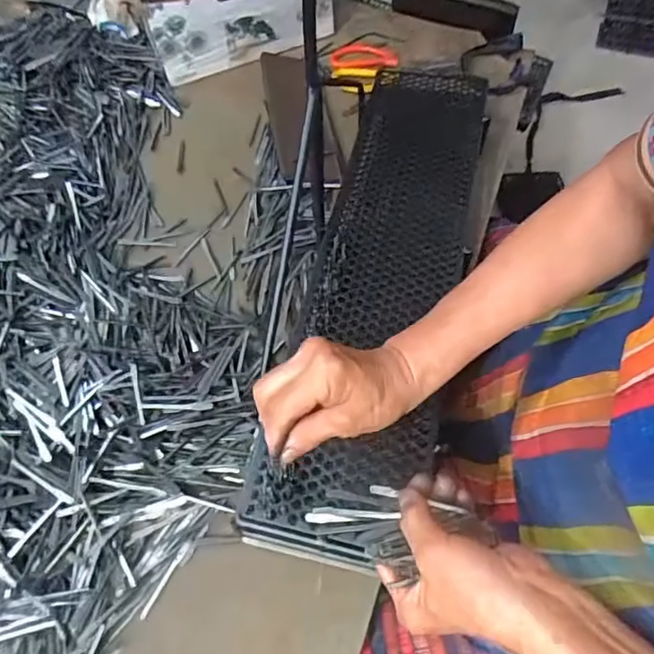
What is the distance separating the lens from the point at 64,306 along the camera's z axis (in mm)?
594

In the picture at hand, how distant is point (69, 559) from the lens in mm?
449

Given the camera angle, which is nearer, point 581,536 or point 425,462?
point 581,536

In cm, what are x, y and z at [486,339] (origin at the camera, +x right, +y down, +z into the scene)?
(11.4, 0.9, 38.6)

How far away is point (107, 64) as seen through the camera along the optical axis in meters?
0.824

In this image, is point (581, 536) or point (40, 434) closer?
point (581, 536)

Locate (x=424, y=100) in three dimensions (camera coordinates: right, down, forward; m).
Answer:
(0.124, -0.289, 0.684)

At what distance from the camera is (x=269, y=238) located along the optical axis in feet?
2.078

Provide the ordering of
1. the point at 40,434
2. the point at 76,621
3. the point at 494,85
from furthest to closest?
the point at 494,85
the point at 40,434
the point at 76,621

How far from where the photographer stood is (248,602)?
44.6 centimetres

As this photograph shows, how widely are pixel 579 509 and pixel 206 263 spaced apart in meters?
0.460

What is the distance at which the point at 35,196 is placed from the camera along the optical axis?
0.679 meters

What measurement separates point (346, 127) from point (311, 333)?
14.78 inches

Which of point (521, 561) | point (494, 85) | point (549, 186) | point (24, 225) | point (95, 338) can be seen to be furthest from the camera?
point (549, 186)

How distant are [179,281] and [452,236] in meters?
0.310

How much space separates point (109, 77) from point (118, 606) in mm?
740

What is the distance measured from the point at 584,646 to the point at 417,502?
0.385 feet

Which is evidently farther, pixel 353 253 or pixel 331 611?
pixel 353 253

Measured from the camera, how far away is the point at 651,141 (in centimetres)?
32.6

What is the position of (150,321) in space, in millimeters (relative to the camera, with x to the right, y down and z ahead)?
(-186, -6, 566)

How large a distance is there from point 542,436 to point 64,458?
1.350ft

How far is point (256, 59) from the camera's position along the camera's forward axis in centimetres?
82.2

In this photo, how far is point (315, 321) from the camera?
50.3 cm
